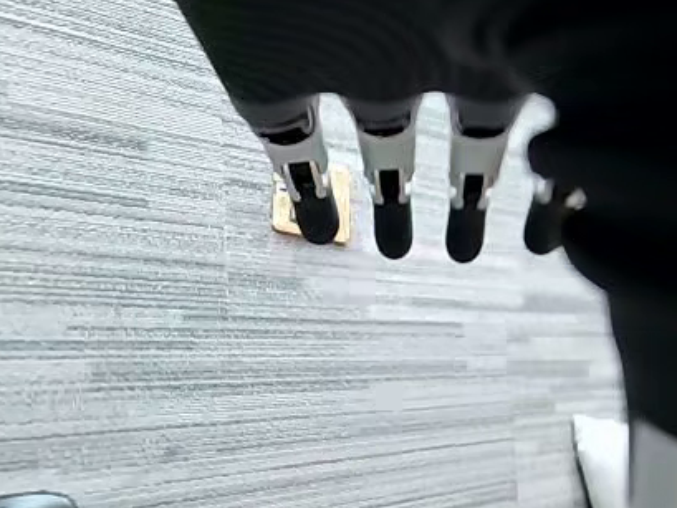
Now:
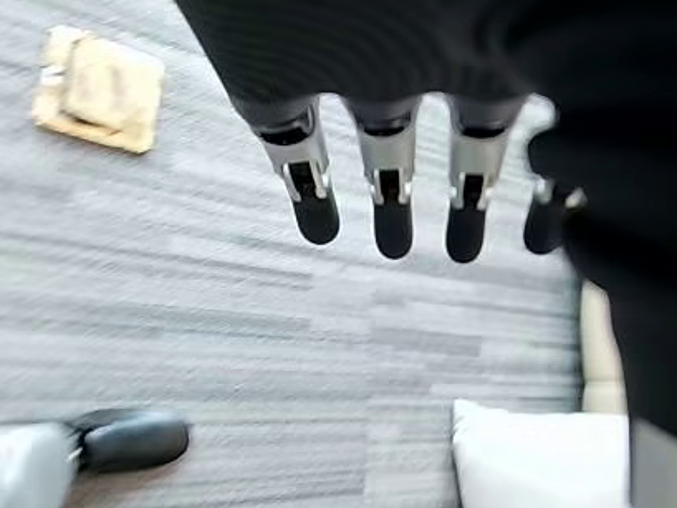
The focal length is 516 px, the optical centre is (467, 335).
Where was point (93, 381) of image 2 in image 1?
[333, 426]
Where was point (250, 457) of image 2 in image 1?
[439, 475]
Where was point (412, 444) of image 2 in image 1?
[547, 455]
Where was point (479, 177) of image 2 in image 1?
on the gripper
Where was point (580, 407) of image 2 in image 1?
hidden
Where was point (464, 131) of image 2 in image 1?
on the gripper
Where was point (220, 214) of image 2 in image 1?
[401, 283]
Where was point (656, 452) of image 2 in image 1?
on the gripper
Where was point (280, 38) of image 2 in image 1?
on the gripper
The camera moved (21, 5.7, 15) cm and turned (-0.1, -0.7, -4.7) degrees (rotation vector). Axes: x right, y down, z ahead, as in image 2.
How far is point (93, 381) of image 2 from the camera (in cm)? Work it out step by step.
In image 1: (333, 426)
Lens distortion: small
Without the rotation = (333, 426) rotated by (0.1, 0.7, 4.7) degrees = (333, 414)
Shift in x = 333 - 93 = 240 px
Pixels from centre = 333 - 467 = -134 px
Depth = (focal length * move right - pixels from centre * move ahead) / shift = (516 * 21 - (-134) * 15) / 240 = (10836 - (-2010)) / 240 = 12846 / 240 = 53.5 cm
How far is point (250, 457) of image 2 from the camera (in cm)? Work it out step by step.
In image 1: (439, 475)
Lens distortion: small
Without the rotation = (439, 475) rotated by (0.1, 0.7, 4.7) degrees = (434, 471)
Shift in x = 434 - 250 = 184 px
Pixels from centre = 434 - 467 = -33 px
Depth = (focal length * move right - pixels from centre * move ahead) / shift = (516 * 21 - (-33) * 15) / 184 = (10836 - (-495)) / 184 = 11331 / 184 = 61.6 cm
